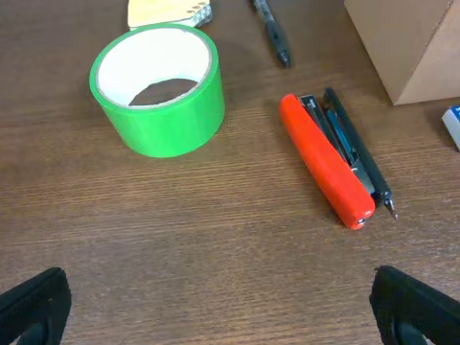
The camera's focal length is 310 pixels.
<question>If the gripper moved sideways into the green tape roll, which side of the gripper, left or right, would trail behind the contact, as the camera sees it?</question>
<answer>right</answer>
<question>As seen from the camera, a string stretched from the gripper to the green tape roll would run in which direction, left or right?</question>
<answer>left</answer>
